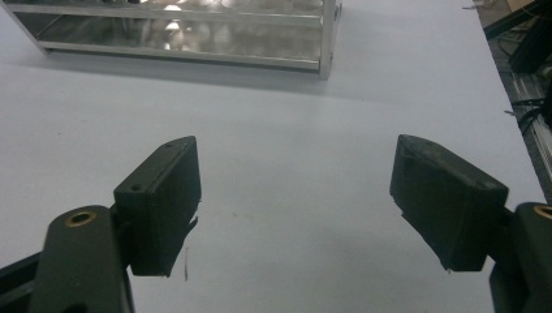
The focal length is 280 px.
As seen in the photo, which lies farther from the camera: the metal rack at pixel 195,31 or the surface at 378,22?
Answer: the surface at 378,22
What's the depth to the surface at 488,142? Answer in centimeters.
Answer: 15.3 centimeters
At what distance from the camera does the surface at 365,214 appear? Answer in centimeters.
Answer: 13.4 centimeters
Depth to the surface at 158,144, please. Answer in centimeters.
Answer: 17.0 centimeters
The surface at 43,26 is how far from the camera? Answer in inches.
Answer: 8.7 inches
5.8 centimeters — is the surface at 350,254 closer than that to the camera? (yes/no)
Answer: no
